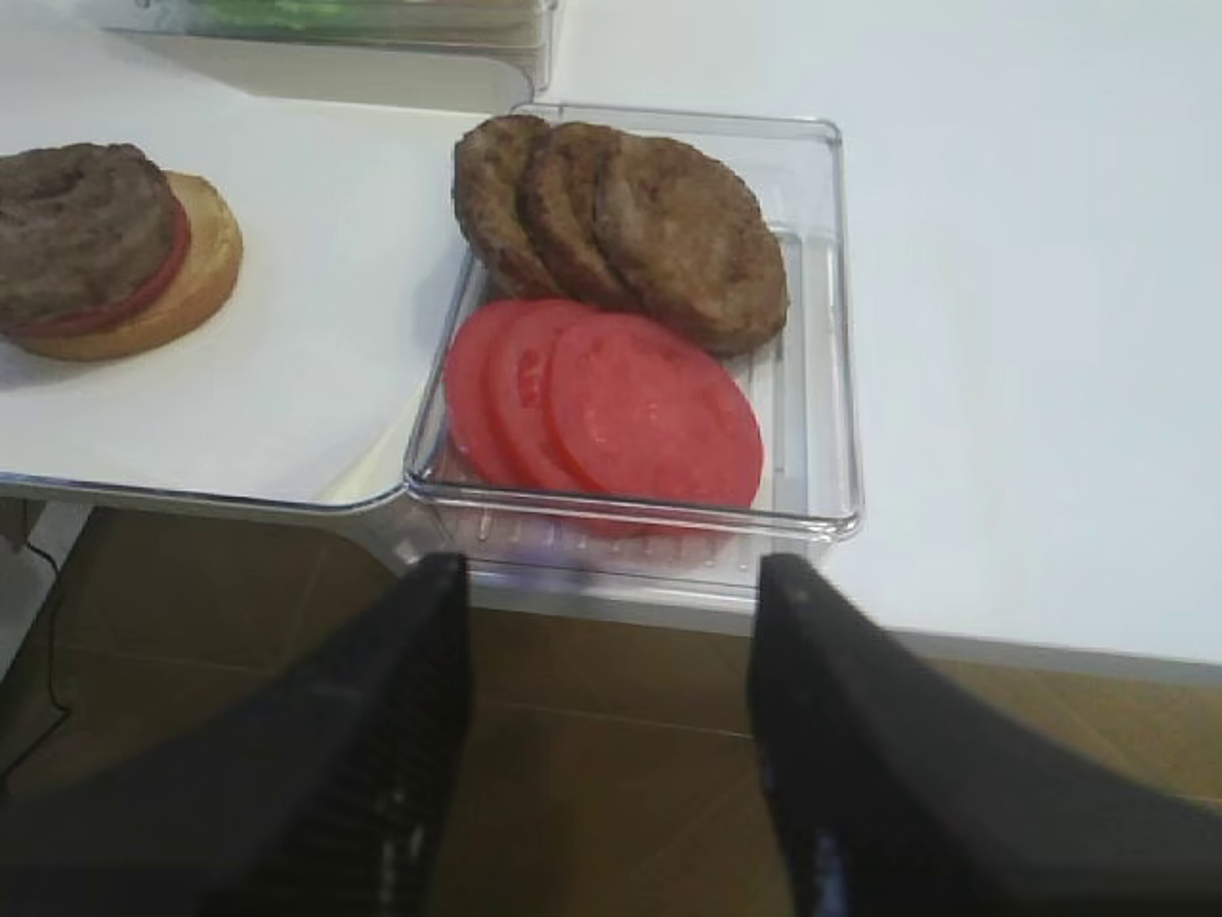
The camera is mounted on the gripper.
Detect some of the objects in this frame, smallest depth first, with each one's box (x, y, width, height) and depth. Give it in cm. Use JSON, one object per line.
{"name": "red tomato slice", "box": [443, 300, 88, 187], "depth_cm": 28.3}
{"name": "red tomato slice", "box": [485, 300, 111, 191], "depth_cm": 29.5}
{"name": "red tomato slice", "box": [546, 313, 218, 193], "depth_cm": 30.4}
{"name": "brown burger patty", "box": [453, 115, 112, 183], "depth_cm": 33.0}
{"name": "brown burger patty", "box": [519, 122, 119, 187], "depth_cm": 33.0}
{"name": "red tomato slice", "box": [0, 199, 191, 139], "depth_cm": 33.6}
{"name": "brown burger patty", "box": [596, 136, 193, 219], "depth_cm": 34.2}
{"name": "brown burger patty", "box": [0, 143, 174, 180], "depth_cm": 34.2}
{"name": "clear plastic tray", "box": [405, 103, 458, 483], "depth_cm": 35.3}
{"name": "white cutting board", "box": [0, 0, 481, 502], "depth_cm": 36.2}

